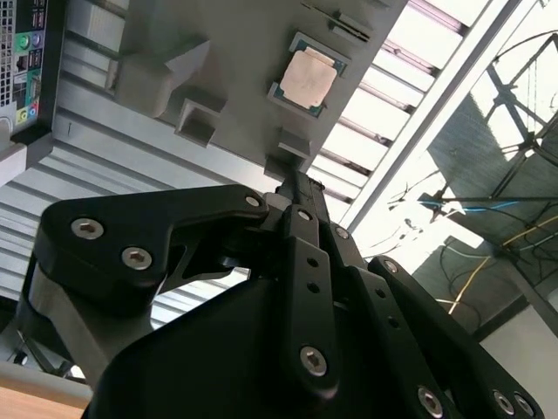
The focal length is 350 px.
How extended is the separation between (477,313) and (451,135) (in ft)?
3.172

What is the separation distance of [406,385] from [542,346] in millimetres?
1859

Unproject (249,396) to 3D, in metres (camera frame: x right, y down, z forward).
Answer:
(-0.005, 0.032, 0.059)

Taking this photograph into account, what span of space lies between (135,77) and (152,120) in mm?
171

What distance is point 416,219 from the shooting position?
1.366 meters

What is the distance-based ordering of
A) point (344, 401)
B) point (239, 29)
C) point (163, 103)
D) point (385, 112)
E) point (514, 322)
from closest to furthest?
point (344, 401)
point (163, 103)
point (239, 29)
point (385, 112)
point (514, 322)

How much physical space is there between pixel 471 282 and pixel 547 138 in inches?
27.16

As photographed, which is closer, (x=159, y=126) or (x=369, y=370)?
(x=369, y=370)

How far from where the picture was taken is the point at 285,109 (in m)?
0.344

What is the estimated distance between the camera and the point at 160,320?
521 mm

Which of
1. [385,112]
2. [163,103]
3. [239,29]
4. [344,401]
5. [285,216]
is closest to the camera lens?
[344,401]

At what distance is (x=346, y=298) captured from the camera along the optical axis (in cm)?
9.8

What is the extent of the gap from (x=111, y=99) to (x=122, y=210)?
32.3cm

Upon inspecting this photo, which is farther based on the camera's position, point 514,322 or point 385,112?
point 514,322

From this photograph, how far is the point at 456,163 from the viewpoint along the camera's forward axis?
4.108ft

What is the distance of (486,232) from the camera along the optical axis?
1373mm

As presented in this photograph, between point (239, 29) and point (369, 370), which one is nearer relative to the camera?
point (369, 370)

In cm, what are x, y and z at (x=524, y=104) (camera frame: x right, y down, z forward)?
(81.9, -34.3, 113.2)

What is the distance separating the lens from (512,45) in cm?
104.5

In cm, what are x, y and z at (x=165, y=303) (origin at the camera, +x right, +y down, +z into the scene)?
(-16.6, 14.1, 50.6)

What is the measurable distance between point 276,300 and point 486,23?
34.4 centimetres

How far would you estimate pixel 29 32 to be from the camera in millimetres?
287

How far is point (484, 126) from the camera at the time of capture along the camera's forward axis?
3.857ft
